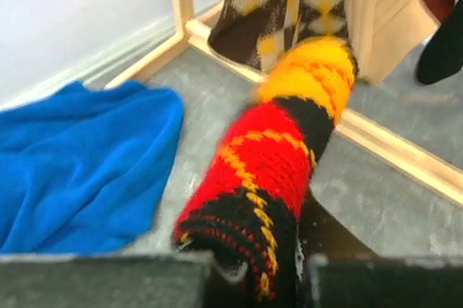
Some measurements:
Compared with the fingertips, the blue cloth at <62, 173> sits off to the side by 22 centimeters to the left.
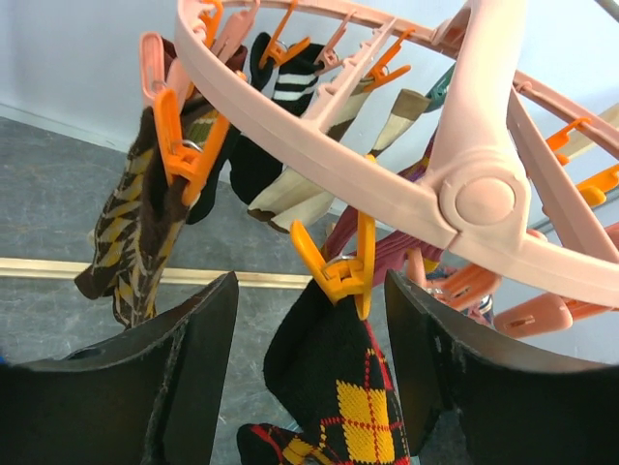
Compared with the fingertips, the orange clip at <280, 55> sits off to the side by 3 centimeters to the left.
